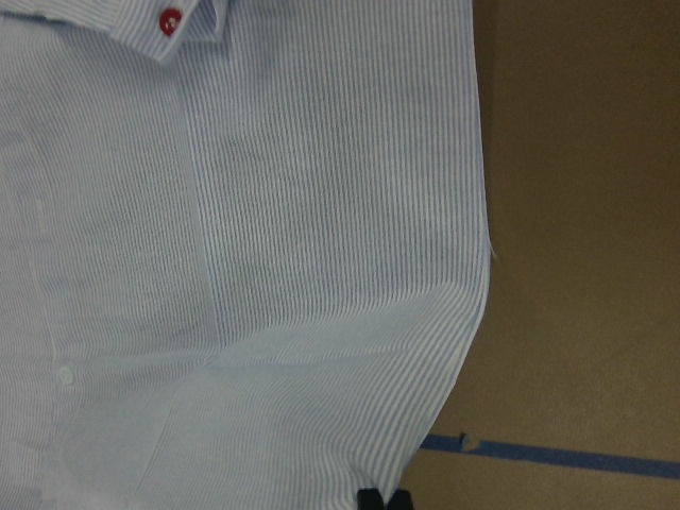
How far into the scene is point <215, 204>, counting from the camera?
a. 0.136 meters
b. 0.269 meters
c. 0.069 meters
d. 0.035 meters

b

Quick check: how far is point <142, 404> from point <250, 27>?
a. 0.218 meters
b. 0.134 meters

a

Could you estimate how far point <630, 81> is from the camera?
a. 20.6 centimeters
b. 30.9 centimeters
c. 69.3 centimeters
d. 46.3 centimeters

a

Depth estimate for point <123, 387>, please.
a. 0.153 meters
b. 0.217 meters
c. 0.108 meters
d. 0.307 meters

d

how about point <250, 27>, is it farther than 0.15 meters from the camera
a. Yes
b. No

a

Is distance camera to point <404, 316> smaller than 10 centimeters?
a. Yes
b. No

b

